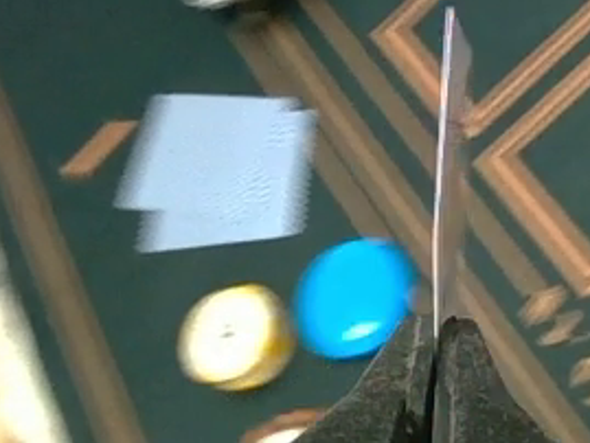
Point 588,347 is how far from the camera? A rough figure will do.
About 34 cm
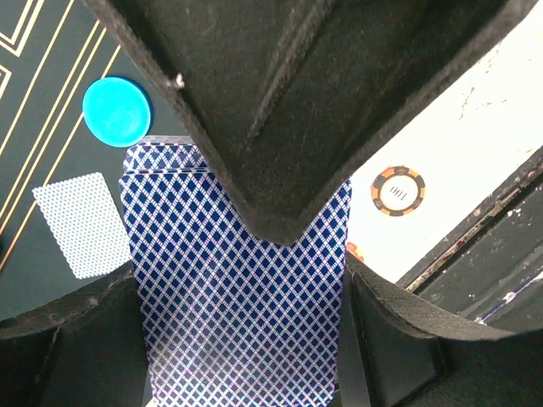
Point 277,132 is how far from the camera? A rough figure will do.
About 7 cm
